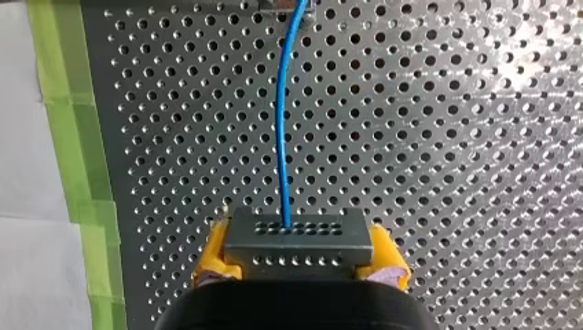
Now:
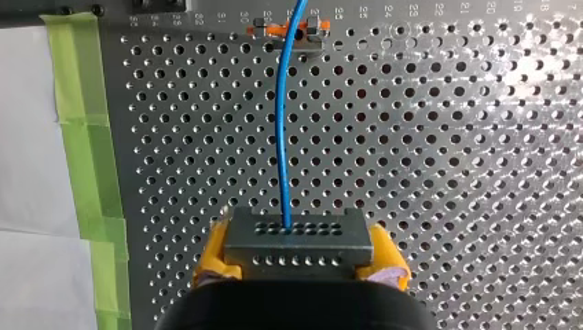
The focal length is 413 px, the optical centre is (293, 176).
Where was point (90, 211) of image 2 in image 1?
[78, 193]
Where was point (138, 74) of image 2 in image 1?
[123, 50]
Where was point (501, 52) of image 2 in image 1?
[499, 18]
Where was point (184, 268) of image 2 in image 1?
[178, 250]
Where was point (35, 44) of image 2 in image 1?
[15, 22]
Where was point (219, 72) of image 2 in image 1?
[207, 45]
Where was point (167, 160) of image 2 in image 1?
[155, 139]
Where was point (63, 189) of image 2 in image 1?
[51, 171]
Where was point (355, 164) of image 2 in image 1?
[350, 138]
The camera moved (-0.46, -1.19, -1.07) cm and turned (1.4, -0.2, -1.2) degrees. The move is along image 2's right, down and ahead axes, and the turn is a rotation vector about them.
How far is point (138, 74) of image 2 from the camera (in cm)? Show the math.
Same point in image 1: (123, 50)
Lens distortion: small
Corrected for the turn = (123, 50) rotated by (-1.4, 0.2, 1.2) degrees = (128, 58)
Disparity in y = 58 - 74 = -16 px
Pixels from centre = 58 - 176 = -118 px
Depth = (focal length * move down - pixels from centre * move ahead) / disparity = (413 * (-1.19) - (-118) * (-1.07)) / (-16) = (-491.47 - 126.26) / (-16) = -617.73 / (-16) = 38.6 cm
